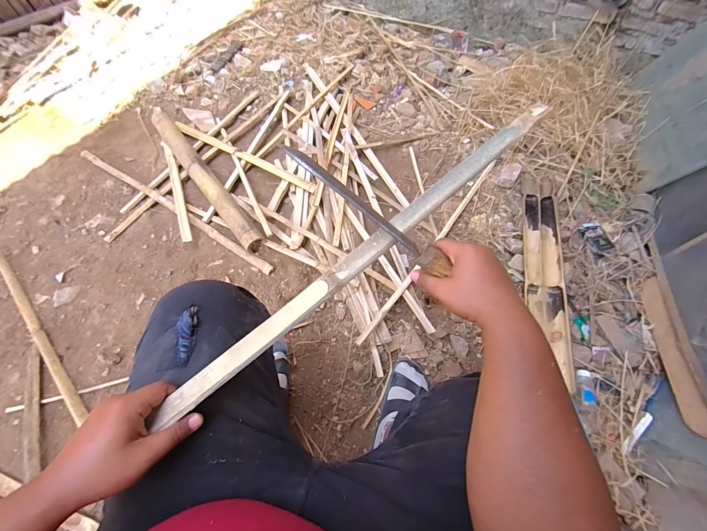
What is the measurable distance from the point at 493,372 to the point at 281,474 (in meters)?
0.27

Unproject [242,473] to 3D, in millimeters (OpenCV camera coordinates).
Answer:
(-129, 242, 360)

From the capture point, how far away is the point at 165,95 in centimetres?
138.1

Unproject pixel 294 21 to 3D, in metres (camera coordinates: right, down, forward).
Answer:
(-0.319, -1.319, 1.669)

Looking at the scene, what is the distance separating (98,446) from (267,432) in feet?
0.59

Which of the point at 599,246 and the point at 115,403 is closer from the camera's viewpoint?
the point at 115,403

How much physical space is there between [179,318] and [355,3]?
214.8 cm

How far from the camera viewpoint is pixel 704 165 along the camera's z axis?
3.166 feet

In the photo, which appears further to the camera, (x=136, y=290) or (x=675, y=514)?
(x=136, y=290)

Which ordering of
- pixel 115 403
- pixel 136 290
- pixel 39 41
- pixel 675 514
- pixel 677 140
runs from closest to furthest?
pixel 115 403 → pixel 675 514 → pixel 136 290 → pixel 677 140 → pixel 39 41

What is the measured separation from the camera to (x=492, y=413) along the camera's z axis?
0.29 meters

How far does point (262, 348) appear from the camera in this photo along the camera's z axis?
1.187 ft

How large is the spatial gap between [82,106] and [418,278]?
1.76 metres

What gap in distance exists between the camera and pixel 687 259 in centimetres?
84.6

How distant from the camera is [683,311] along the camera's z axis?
768 mm

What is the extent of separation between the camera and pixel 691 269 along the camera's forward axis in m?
0.81

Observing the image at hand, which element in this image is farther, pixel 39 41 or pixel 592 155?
pixel 39 41

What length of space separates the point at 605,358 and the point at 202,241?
120.0 centimetres

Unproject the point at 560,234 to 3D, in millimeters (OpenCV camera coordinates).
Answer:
(644, -95, 962)

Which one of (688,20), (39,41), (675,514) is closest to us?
(675,514)

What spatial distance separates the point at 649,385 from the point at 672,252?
421 millimetres

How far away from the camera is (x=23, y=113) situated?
1.33 meters

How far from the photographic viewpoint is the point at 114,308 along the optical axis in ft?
2.84
